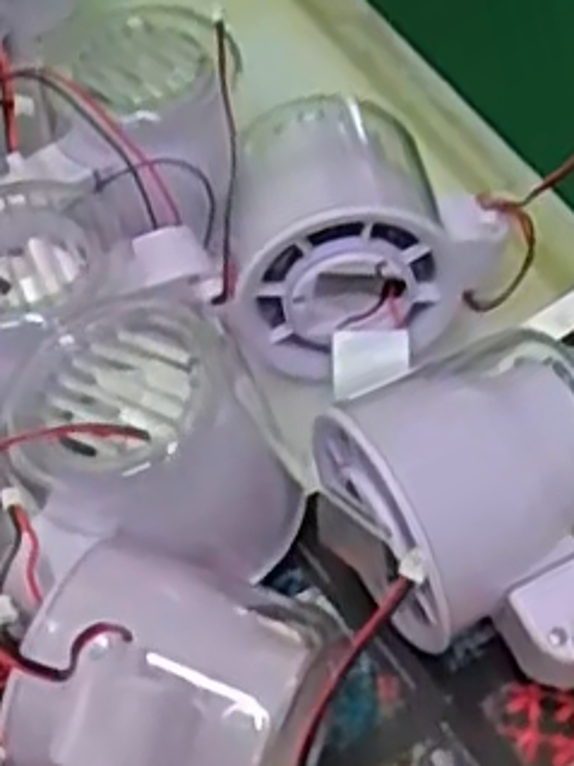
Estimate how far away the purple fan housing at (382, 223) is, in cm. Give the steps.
Edge pixels: (328, 95), (328, 380)
Physical span ≈ 7.7 cm
Apparent span = 380 - 95 = 285 px
Focal length ≈ 1380 px
Depth = focal length * physical span / apparent span = 1380 * 7.7 / 285 = 37.3 cm
